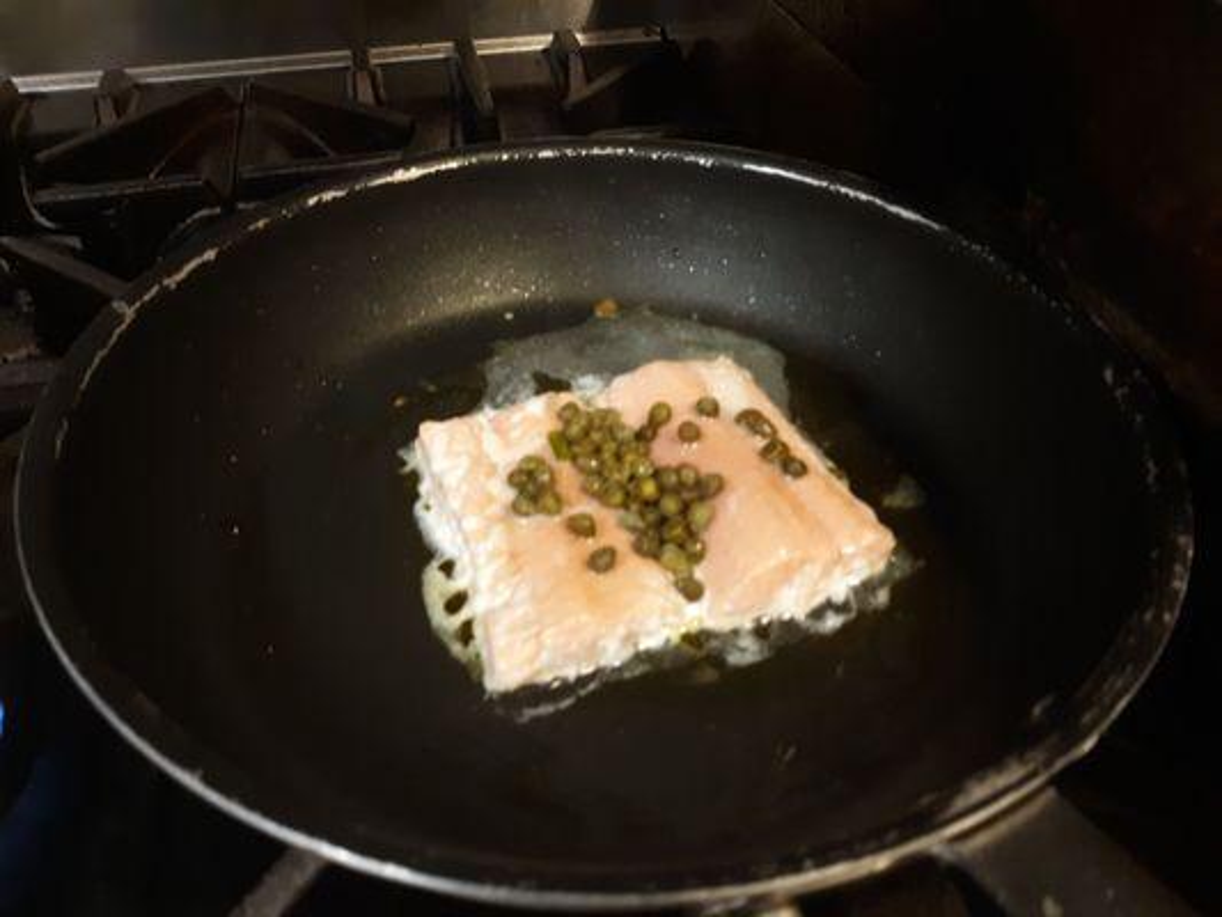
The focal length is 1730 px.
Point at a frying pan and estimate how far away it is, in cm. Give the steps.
Location: (649, 776)
Edge pixels: (26, 482), (1181, 592)
Span in the image = √((1181 − 26)² + (592 − 482)²) = 1160 px
Real span ≈ 28.4 cm
Depth = focal length × real span / span in the image = 1730 × 28.4 / 1160 = 42.4 cm
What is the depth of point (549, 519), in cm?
44.0
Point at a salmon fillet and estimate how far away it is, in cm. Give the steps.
Location: (633, 597)
Edge pixels: (432, 546), (872, 514)
Span in the image = √((872 − 432)² + (546 − 514)²) = 441 px
Real span ≈ 11.0 cm
Depth = focal length × real span / span in the image = 1730 × 11.0 / 441 = 43.2 cm
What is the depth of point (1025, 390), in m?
0.444
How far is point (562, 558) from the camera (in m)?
0.430
